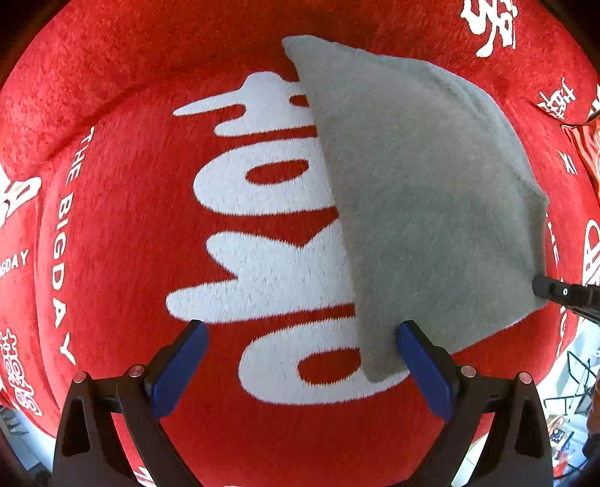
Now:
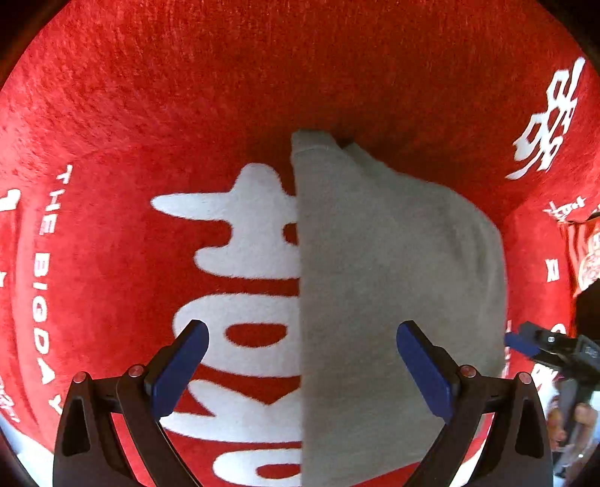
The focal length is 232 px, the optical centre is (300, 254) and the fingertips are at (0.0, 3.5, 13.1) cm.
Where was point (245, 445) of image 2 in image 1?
[278, 319]
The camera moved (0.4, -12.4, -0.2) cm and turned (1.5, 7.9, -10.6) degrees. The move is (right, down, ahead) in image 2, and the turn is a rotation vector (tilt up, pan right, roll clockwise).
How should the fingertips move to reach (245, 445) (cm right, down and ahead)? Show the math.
Match in image 1: (278, 319)
Lens distortion: too large to triangulate
Depth ~ 14.2 cm
Right of the camera ~ -4.7 cm
Down from the camera ~ 16.2 cm
From the fingertips = (right, down, depth) - fingertips = (-4.7, 16.2, 14.2) - (0.0, 3.5, 13.1) = (-4.7, 12.7, 1.1) cm
If I closed now, would that point be between the fingertips? no
